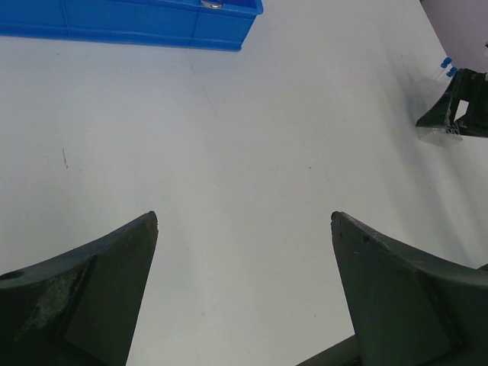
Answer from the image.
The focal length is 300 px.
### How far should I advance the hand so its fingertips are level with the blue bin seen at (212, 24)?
That'd be 36.7 cm.

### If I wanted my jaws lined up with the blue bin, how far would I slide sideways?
Probably 4.6 cm left.

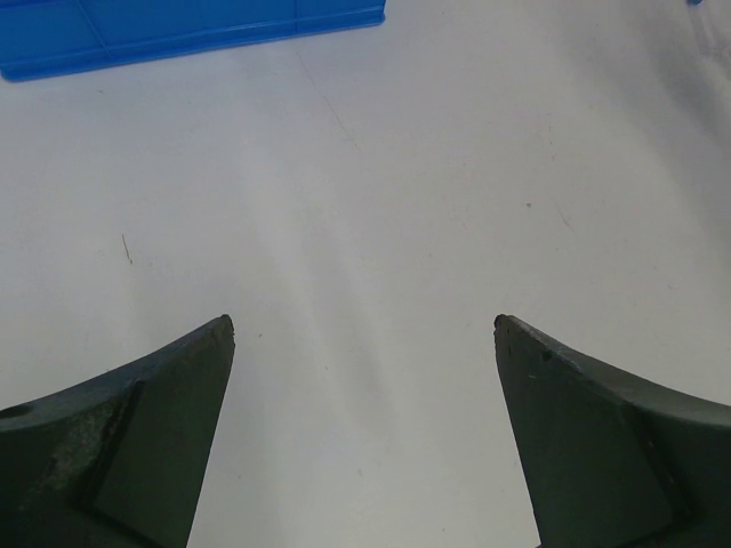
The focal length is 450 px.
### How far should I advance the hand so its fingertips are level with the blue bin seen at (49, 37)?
That'd be 28.1 cm.

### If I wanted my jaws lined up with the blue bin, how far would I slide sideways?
Probably 24.4 cm left.

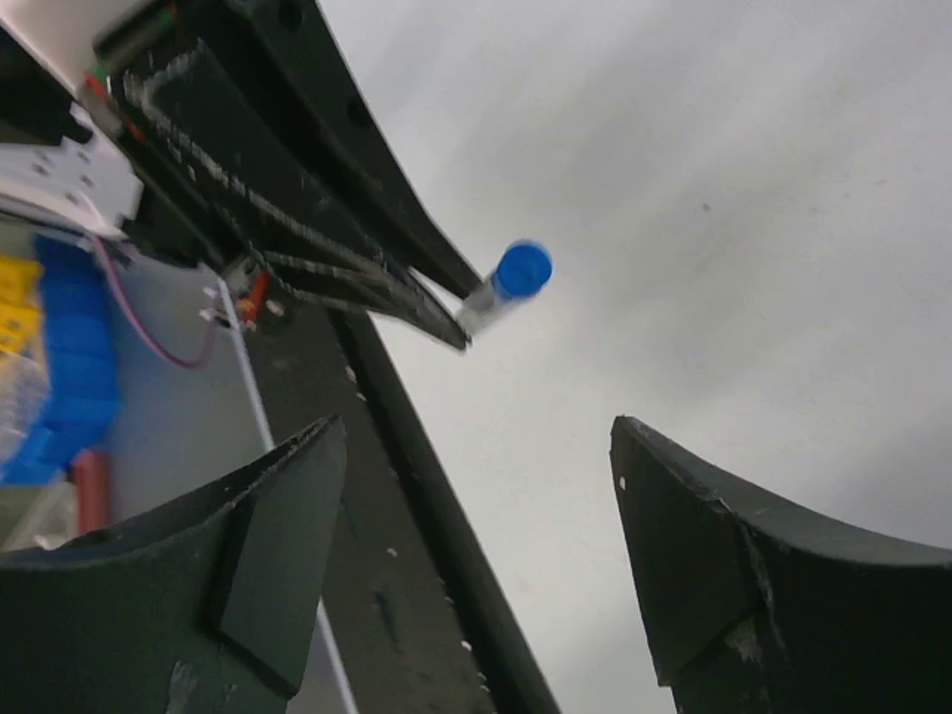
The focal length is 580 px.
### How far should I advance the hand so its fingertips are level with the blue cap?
That'd be 2.7 cm.

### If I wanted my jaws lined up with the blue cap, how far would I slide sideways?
Probably 1.2 cm right.

